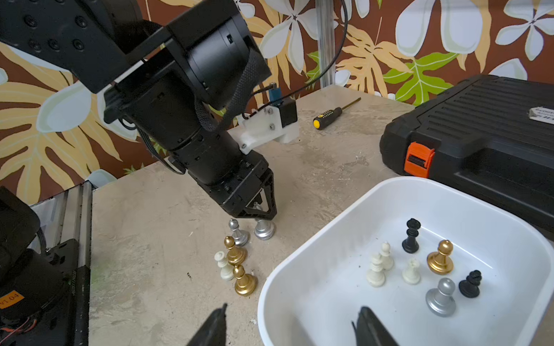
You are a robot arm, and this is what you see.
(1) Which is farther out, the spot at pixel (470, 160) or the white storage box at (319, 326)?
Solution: The spot at pixel (470, 160).
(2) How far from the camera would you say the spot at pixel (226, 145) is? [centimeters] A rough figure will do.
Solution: Approximately 25 centimeters.
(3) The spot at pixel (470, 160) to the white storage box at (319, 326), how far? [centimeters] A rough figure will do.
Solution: Approximately 27 centimeters.
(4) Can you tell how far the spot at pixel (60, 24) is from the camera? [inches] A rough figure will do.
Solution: Approximately 6 inches.
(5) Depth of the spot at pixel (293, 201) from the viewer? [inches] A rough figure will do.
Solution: Approximately 15 inches.
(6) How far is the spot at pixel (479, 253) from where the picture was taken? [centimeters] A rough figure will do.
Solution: Approximately 25 centimeters.
